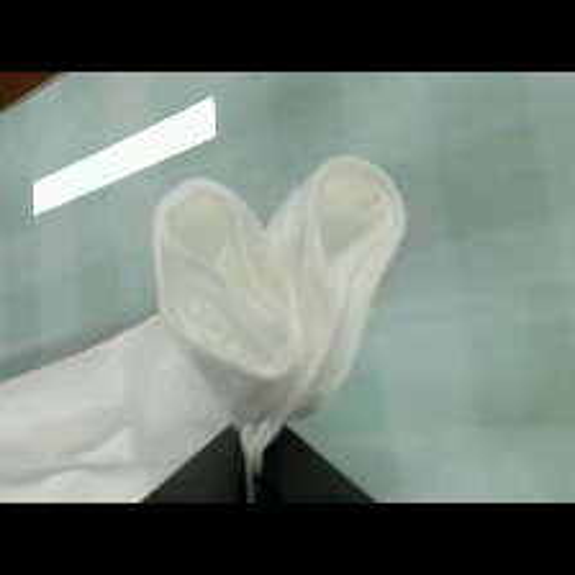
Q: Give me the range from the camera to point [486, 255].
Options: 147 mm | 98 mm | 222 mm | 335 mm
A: 222 mm
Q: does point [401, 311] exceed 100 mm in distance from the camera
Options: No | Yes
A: Yes
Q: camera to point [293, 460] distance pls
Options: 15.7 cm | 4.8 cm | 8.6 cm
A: 15.7 cm
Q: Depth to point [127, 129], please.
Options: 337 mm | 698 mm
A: 337 mm
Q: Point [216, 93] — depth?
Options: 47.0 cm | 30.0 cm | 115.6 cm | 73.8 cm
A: 30.0 cm
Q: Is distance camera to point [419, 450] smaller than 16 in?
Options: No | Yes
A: Yes
